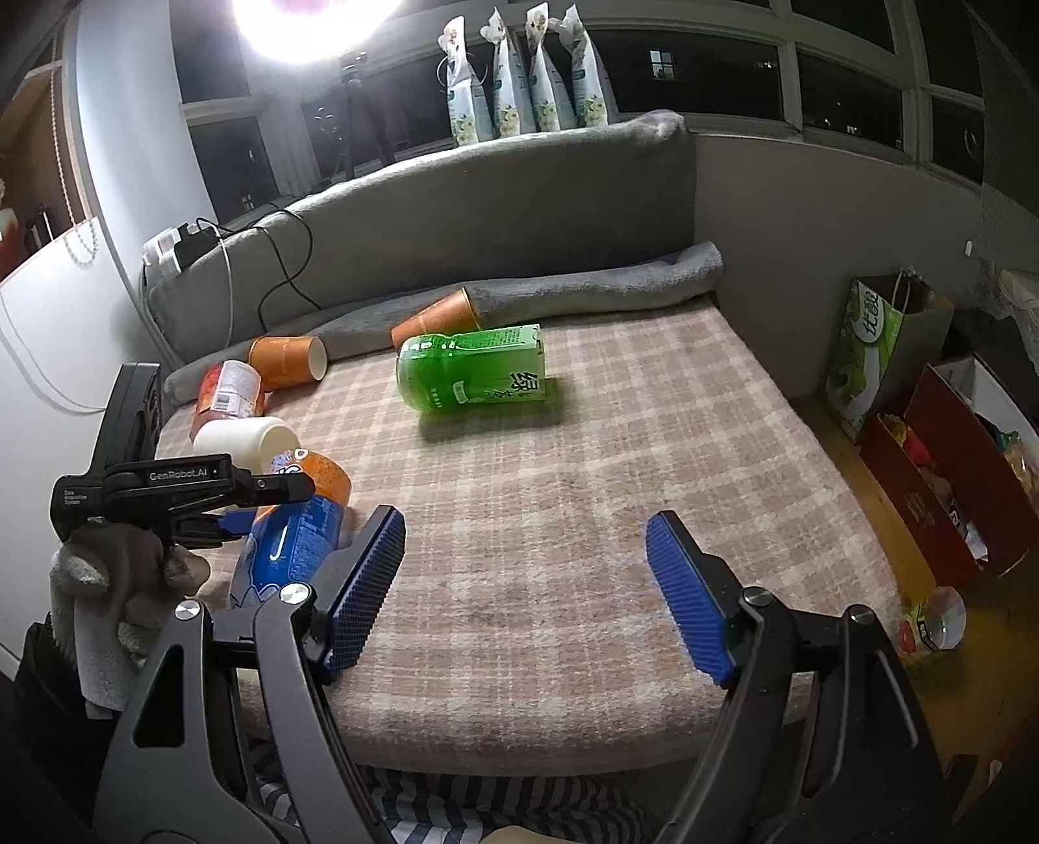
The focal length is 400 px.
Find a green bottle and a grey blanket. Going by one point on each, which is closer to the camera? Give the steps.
Green bottle: pixel (481, 367), depth ≈ 31.1 cm
Grey blanket: pixel (351, 329), depth ≈ 44.8 cm
Compare the depths: 31.1 < 44.8
Closer to the camera: green bottle
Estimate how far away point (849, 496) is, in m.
0.192
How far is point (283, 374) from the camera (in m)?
0.413
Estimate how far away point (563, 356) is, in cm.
38.2
